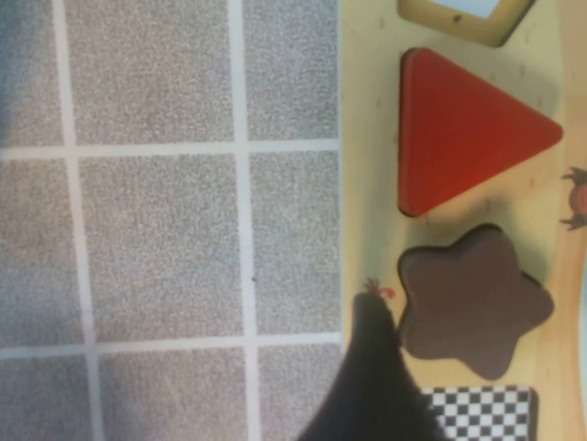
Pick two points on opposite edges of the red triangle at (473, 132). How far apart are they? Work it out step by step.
Actual span ≈ 3.5 cm
Endpoints: (400, 131), (562, 135)
Span in the image = sqrt((562 - 400)^2 + (135 - 131)^2) = 162 px
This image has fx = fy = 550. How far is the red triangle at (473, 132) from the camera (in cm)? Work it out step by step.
Depth = focal length * actual span / span in the image = 550 * 3.5 / 162 = 11.9 cm
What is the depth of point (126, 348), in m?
0.14
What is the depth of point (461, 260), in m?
0.12
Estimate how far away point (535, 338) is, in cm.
13.8
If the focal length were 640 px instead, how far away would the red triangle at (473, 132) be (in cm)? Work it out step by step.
Depth = focal length * actual span / span in the image = 640 * 3.5 / 162 = 13.8 cm
